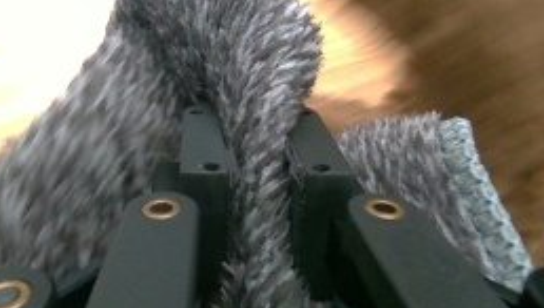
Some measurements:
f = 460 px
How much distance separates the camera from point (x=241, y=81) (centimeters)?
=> 9.9 cm
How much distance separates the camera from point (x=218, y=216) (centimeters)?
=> 8.2 cm
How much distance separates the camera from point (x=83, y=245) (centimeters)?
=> 9.9 cm
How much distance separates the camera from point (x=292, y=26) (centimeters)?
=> 10.3 cm
